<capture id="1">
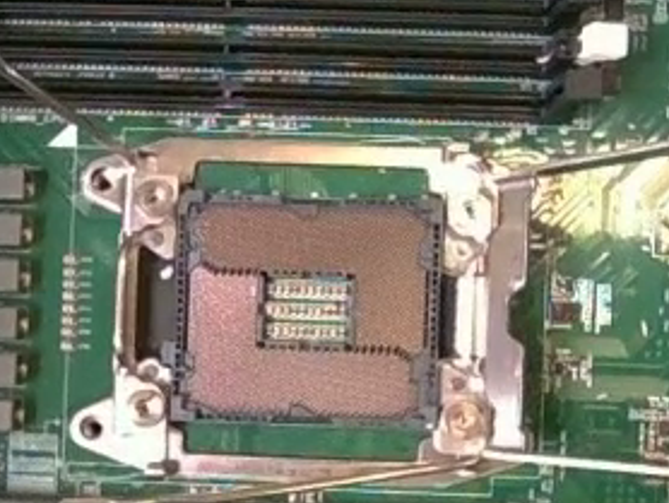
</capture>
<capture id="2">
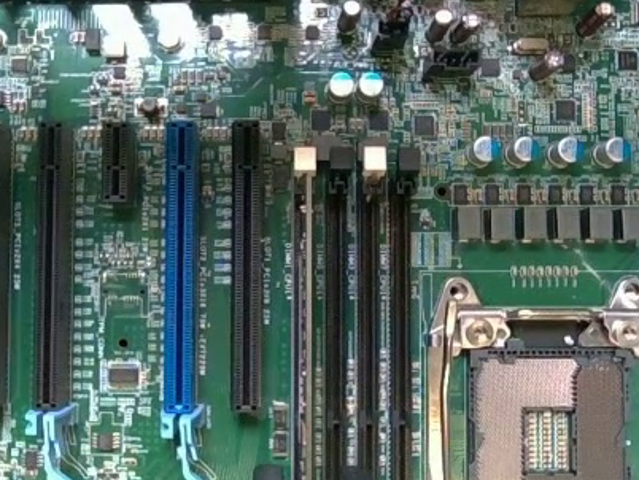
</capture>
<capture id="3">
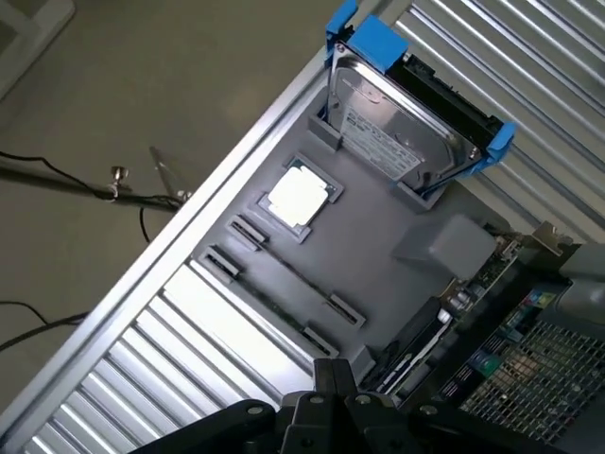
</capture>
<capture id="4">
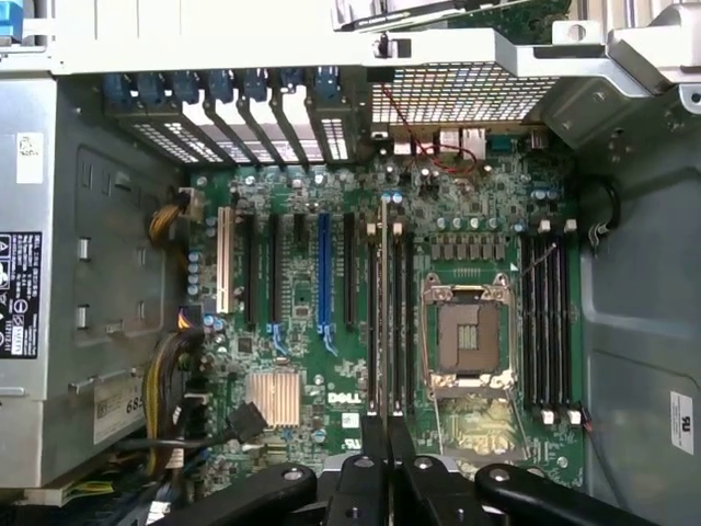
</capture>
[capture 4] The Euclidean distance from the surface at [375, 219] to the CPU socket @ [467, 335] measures five inches.
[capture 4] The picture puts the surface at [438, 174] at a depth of fourteen inches.
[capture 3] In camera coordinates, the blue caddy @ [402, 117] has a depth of eight inches.
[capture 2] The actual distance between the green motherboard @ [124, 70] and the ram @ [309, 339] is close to four inches.
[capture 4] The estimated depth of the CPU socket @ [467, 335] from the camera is fourteen inches.
